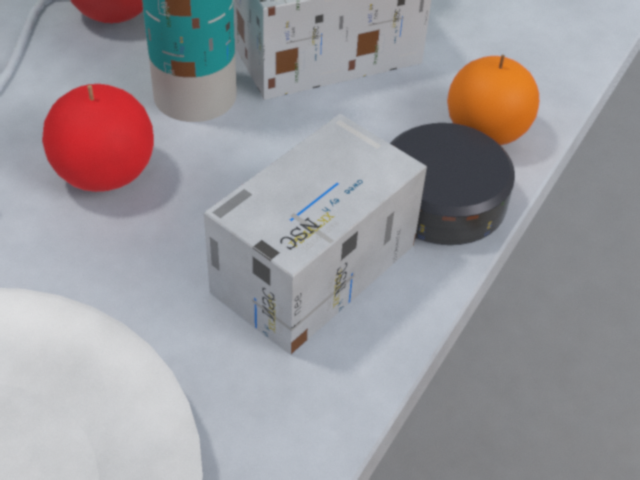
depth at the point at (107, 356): 53.7 cm.
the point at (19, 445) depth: 51.3 cm.
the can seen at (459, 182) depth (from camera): 61.1 cm.
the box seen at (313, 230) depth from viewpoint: 53.0 cm.
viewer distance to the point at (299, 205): 54.2 cm.
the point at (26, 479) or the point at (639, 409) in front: The point at (26, 479).
